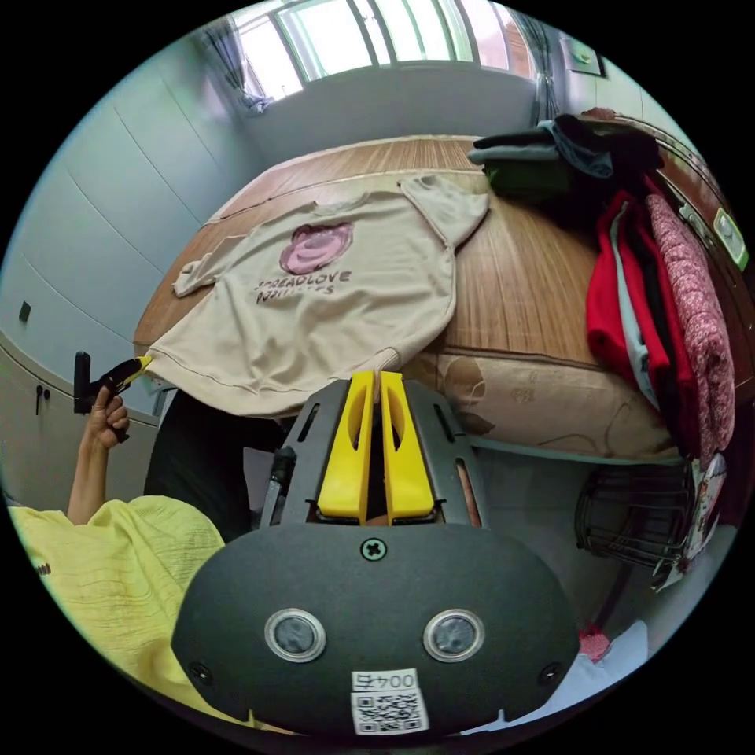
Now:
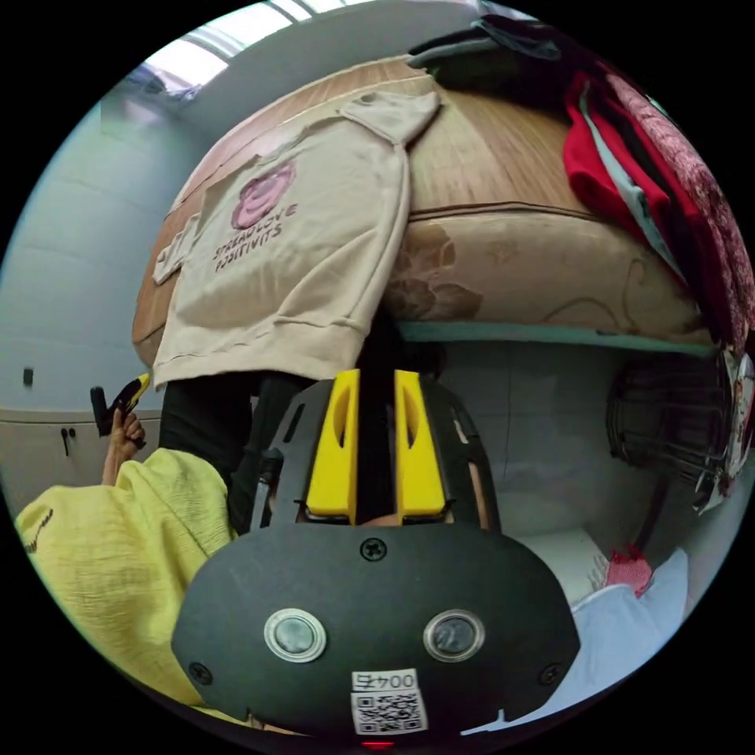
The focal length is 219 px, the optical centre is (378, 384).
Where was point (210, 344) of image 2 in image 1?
[233, 376]
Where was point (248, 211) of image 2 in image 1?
[300, 258]
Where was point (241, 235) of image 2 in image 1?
[289, 279]
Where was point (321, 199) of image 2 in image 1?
[375, 279]
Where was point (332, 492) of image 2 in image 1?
moved
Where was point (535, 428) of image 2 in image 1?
[506, 514]
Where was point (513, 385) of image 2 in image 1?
[491, 473]
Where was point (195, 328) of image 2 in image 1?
[217, 349]
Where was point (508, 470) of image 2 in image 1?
hidden
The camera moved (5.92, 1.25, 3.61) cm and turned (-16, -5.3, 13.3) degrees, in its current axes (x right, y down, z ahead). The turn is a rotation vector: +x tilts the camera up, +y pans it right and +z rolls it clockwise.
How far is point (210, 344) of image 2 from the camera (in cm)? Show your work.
In image 1: (233, 376)
Lens distortion: too large to triangulate
Estimated depth ≈ 34.2 cm
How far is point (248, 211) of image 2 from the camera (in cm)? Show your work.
In image 1: (300, 258)
Lens distortion: too large to triangulate
Estimated depth ≈ 32.1 cm
